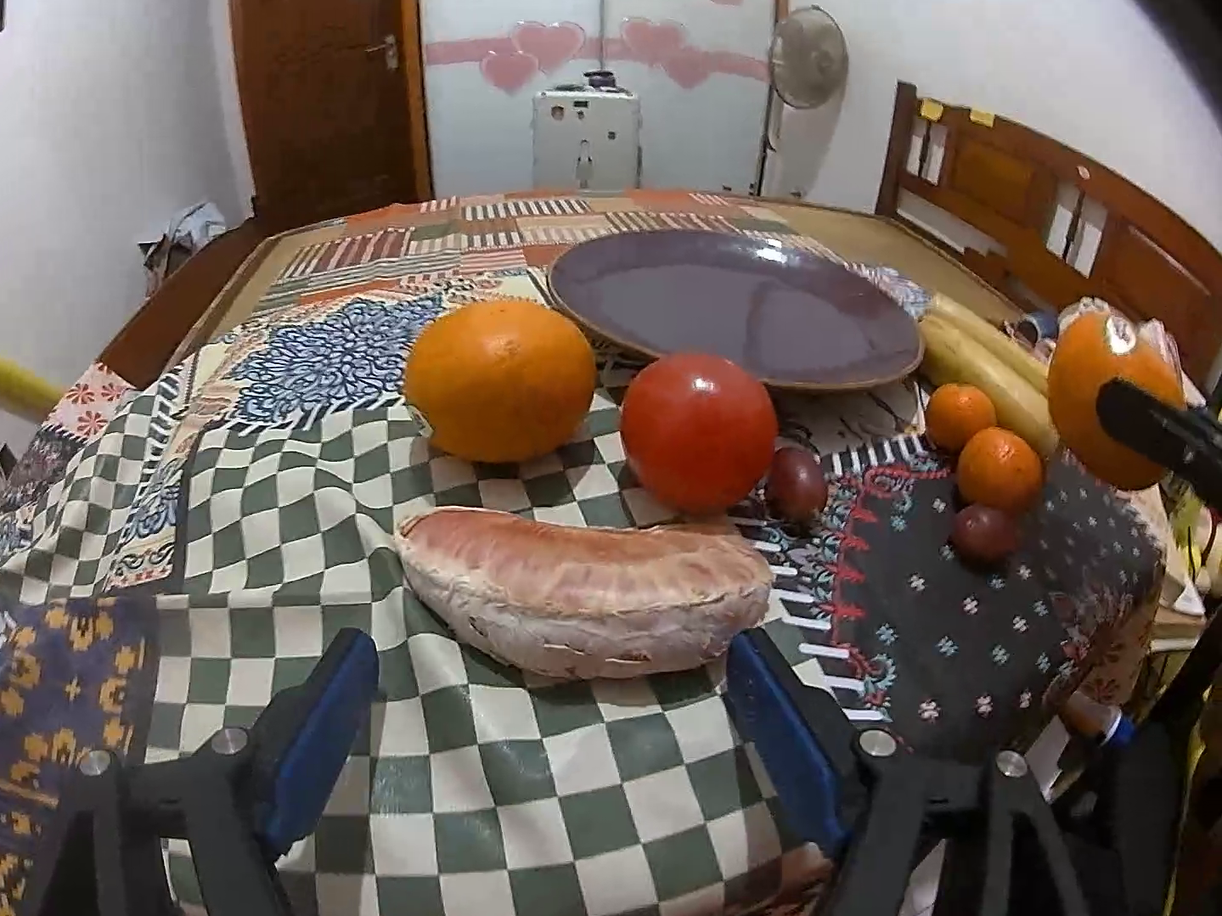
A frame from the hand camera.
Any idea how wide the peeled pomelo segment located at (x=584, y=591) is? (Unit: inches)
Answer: 1.5 in
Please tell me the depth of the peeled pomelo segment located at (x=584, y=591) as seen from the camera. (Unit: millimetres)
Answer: 114 mm
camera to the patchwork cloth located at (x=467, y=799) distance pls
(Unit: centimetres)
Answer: 10.1 cm
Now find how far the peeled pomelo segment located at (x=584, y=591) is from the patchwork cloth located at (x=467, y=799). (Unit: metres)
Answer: 0.055 m
